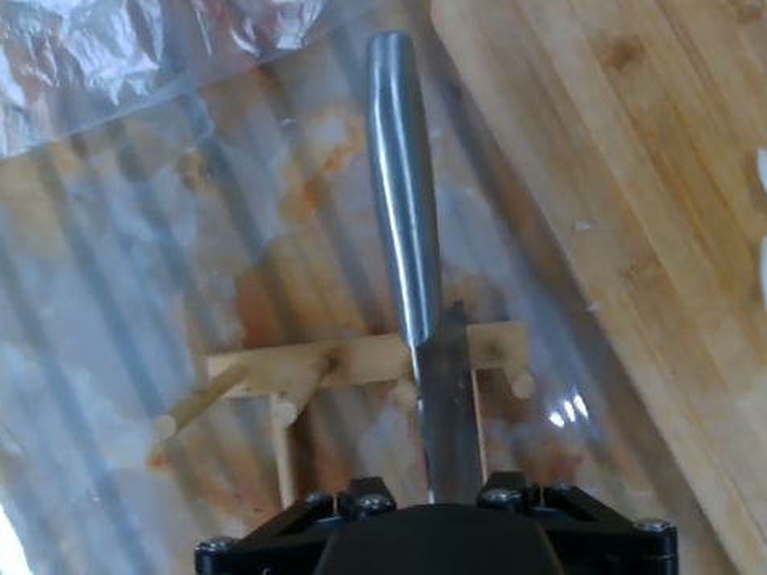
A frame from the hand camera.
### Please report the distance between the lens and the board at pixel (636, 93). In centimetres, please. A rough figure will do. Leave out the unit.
34

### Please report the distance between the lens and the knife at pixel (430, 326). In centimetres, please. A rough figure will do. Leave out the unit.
28

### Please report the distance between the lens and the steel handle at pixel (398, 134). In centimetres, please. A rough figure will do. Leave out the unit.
27

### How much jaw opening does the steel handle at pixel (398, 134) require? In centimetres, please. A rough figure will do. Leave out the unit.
2

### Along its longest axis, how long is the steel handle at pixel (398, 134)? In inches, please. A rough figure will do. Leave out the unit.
5

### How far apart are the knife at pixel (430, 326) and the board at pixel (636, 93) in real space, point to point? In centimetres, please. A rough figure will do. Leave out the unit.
16

